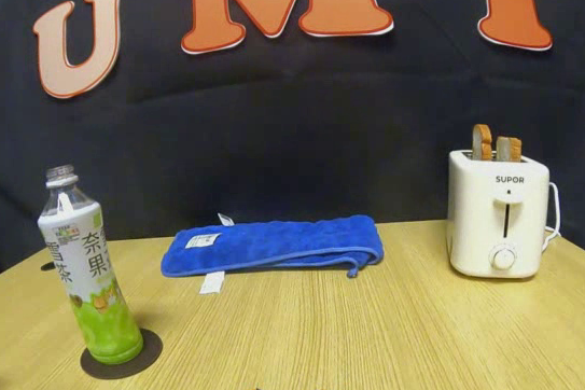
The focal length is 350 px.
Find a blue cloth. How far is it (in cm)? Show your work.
Pixel: (331, 242)
Edge pixels: (163, 259), (380, 244)
Span in pixels = √((380 − 163)² + (259 − 244)²) = 218 px
Actual span ≈ 35.7 cm
Distance = focal length × actual span / span in pixels = 350 × 35.7 / 218 = 57.3 cm
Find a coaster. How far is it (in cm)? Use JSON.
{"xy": [106, 372], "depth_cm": 29.1}
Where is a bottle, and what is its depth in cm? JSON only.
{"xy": [72, 216], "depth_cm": 23.4}
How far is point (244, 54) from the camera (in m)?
0.541
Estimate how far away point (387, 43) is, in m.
0.503
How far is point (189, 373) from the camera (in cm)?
29.4
